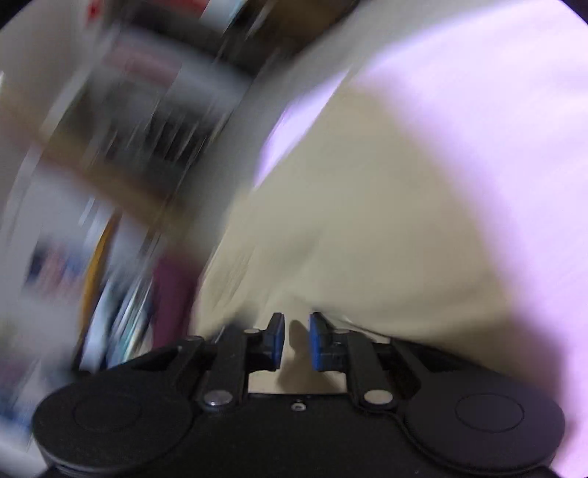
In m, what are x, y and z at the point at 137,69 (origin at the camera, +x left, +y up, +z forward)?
(2.087, 2.373, 2.442)

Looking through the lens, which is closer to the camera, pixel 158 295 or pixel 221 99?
pixel 158 295

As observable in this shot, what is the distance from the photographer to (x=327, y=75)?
1.20 meters

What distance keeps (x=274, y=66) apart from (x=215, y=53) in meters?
1.88

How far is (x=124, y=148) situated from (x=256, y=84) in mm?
2367

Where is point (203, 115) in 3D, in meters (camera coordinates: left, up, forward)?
(1.292, 1.844, 3.151)

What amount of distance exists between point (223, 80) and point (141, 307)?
3.35 meters

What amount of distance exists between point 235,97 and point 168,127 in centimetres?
114.1

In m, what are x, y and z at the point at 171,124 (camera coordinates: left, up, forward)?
(1.819, 1.827, 3.252)

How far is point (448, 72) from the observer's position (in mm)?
137

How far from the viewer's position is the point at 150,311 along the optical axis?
38.9 cm

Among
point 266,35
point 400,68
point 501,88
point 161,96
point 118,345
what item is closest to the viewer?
point 501,88

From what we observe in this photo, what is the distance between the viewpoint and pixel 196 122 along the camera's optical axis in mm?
3248

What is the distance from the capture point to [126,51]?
7.011 ft

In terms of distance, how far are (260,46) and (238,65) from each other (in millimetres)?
1851

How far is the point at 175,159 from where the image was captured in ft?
11.87

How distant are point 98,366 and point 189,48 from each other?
161.70 inches

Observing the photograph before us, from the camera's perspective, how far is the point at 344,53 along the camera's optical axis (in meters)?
1.14

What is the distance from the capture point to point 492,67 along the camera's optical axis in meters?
0.11

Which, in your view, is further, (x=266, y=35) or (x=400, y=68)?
(x=266, y=35)

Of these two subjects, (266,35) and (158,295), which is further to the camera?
(266,35)

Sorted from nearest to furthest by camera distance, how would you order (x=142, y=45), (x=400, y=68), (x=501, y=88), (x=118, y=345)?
(x=501, y=88), (x=400, y=68), (x=118, y=345), (x=142, y=45)

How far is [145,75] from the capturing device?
2545mm
